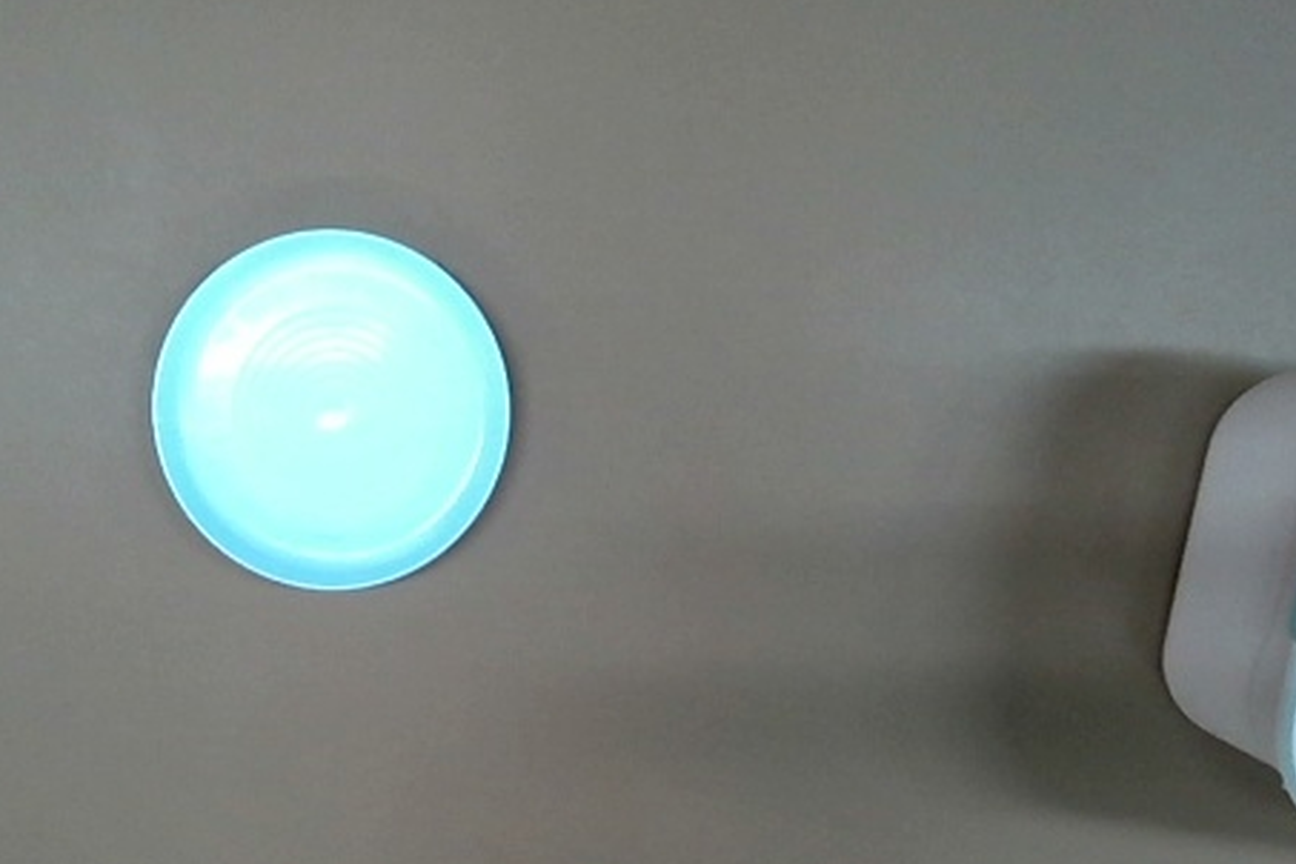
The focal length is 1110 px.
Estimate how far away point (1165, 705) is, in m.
0.602
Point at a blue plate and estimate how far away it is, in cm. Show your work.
Pixel: (333, 410)
Opposite edges: (203, 282), (458, 537)
Size in the image = √((458 - 203)² + (537 - 282)²) = 361 px
Actual size ≈ 18.6 cm
Distance = focal length × actual size / size in the image = 1110 × 18.6 / 361 = 57.2 cm
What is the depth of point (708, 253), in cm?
57.9
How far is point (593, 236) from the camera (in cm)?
57.9
